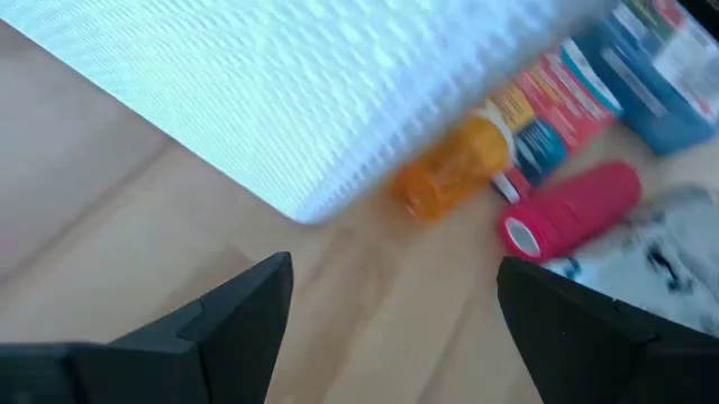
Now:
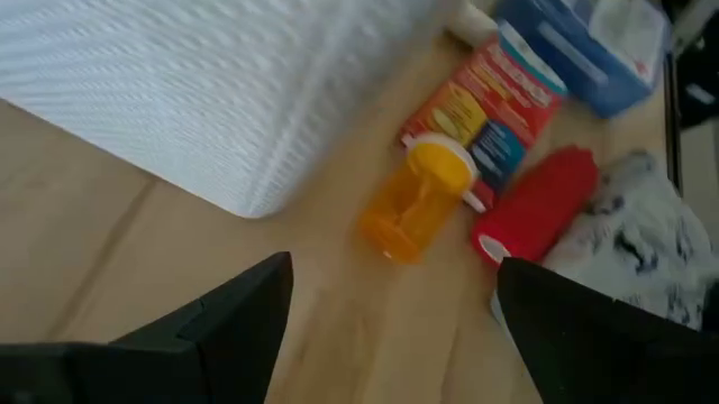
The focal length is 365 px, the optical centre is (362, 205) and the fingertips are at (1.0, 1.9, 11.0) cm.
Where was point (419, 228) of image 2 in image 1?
[448, 188]
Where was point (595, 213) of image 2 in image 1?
[632, 226]
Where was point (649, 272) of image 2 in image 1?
[683, 293]
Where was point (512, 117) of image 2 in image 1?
[560, 121]
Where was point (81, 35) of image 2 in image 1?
out of view
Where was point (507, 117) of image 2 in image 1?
[555, 119]
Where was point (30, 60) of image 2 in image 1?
out of view
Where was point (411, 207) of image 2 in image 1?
[446, 167]
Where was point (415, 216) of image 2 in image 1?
[447, 176]
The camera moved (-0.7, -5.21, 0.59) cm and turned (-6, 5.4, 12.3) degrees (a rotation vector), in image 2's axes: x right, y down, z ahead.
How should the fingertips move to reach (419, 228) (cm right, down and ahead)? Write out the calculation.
In image 1: (448, 188)
Lens distortion: small
Without the rotation = (448, 188) rotated by (6, -5.4, -12.3) degrees = (404, 136)
Disparity in y = 136 - 228 = -92 px
Pixels from centre = 136 - 205 = -69 px
Depth = (focal length * move down - pixels from centre * move ahead) / disparity = (365 * (-5.21) - (-69) * 0.59) / (-92) = (-1901.65 - (-40.71)) / (-92) = -1860.94 / (-92) = 20.2 cm
Right of the camera = (x - centre x) * depth / focal length = (419 - 362) * 20.2 / 365 = 3.2 cm
Down from the camera = (y - centre y) * depth / focal length = (228 - 205) * 20.2 / 365 = 1.3 cm
Offset = (right, down, depth) - fingertips = (3.2, 1.3, 20.2) - (1.0, 1.9, 11.0) = (2.2, -0.6, 9.2) cm
Would the fingertips close on that exact spot? no
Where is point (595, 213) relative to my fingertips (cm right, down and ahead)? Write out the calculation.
In image 1: (632, 226)
Lens distortion: small
Without the rotation = (632, 226) rotated by (6, -5.4, -12.3) degrees = (578, 137)
Disparity in y = 137 - 213 = -76 px
Pixels from centre = 137 - 205 = -68 px
Depth = (focal length * move down - pixels from centre * move ahead) / disparity = (365 * (-5.21) - (-68) * 0.59) / (-76) = (-1901.65 - (-40.12)) / (-76) = -1861.53 / (-76) = 24.5 cm
Right of the camera ≈ 15.8 cm
Down from the camera ≈ 0.6 cm
Offset = (right, down, depth) - fingertips = (15.8, 0.6, 24.5) - (1.0, 1.9, 11.0) = (14.8, -1.3, 13.5) cm
Would the fingertips close on that exact spot? no
